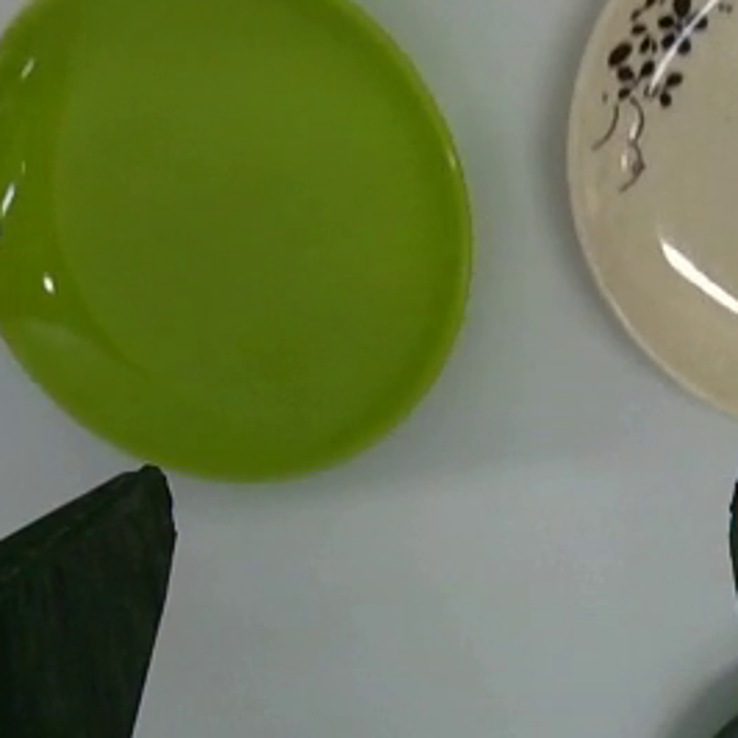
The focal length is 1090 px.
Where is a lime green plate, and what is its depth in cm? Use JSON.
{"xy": [217, 234], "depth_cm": 31.1}
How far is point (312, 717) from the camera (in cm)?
36.7
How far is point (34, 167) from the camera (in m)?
0.312
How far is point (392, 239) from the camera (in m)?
0.300
